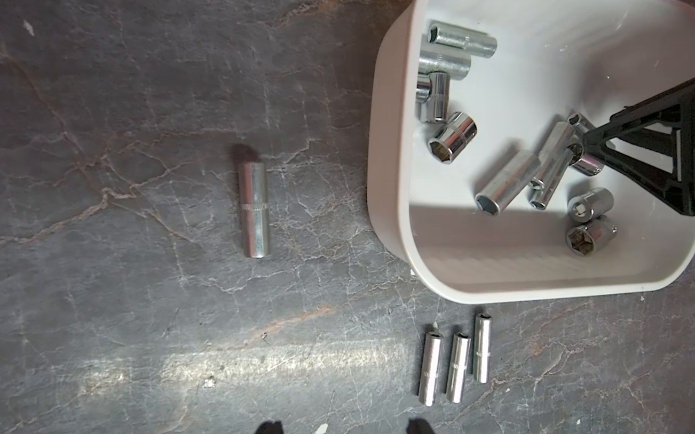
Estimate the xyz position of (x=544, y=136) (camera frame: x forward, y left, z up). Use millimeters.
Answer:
(274, -147, 56)

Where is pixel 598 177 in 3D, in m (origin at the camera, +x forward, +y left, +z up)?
(0.299, -0.206, 0.030)

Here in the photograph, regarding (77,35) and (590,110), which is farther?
(590,110)

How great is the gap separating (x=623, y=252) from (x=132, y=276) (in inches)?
13.27

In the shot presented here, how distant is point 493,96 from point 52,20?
0.819 feet

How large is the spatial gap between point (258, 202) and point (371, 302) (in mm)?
98

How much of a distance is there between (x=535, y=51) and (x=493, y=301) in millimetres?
177

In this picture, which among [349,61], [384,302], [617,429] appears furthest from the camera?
[617,429]

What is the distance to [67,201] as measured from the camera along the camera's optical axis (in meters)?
0.17

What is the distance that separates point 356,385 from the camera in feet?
0.78

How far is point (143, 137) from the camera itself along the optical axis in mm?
180

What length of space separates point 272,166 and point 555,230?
0.743ft

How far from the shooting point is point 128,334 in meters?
0.18

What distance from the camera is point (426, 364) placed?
0.25 metres

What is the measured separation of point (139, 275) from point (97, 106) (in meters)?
0.08

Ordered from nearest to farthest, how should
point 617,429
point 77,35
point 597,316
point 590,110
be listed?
1. point 77,35
2. point 590,110
3. point 597,316
4. point 617,429

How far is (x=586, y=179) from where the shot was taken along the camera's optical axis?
296mm

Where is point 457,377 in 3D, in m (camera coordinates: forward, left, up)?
(0.256, -0.079, -0.110)

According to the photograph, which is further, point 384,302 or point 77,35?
point 384,302

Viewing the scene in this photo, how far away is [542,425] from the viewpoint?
1.013 ft

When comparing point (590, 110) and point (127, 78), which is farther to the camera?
point (590, 110)

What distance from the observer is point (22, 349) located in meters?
0.17

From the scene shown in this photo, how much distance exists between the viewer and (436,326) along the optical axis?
257 mm
